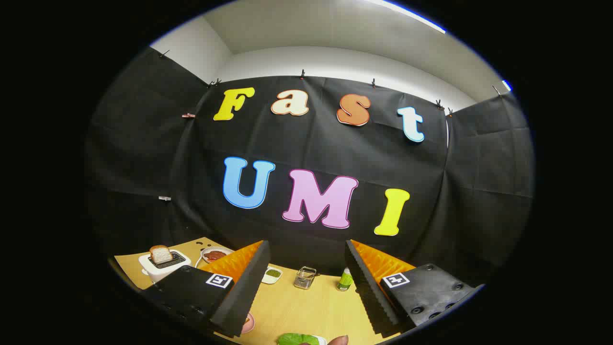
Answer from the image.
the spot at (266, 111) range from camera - 827 millimetres.
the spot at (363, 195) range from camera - 746 millimetres.
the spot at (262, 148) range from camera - 811 millimetres.
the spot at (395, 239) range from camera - 716 millimetres.
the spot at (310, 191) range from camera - 769 millimetres.
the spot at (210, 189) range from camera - 840 millimetres.
